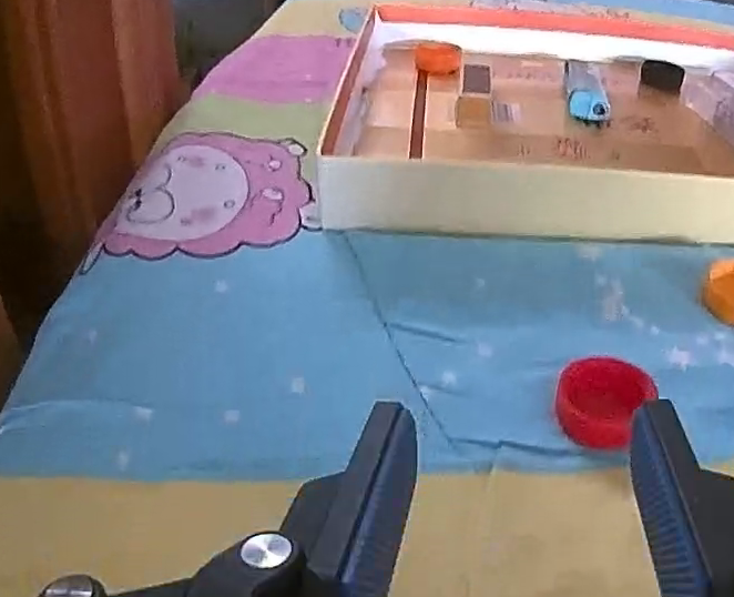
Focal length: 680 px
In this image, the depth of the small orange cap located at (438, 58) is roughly 41 centimeters.
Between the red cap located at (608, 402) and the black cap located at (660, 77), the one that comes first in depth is the red cap.
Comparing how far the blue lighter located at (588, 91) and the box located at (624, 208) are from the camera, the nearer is the box.
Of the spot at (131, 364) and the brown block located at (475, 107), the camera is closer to the spot at (131, 364).
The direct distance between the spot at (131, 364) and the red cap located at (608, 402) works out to 15 centimeters.
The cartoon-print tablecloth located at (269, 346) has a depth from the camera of 22 centimeters.
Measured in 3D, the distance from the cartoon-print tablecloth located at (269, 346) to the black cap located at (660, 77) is 32 centimeters.
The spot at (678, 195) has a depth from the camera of 25 centimeters.
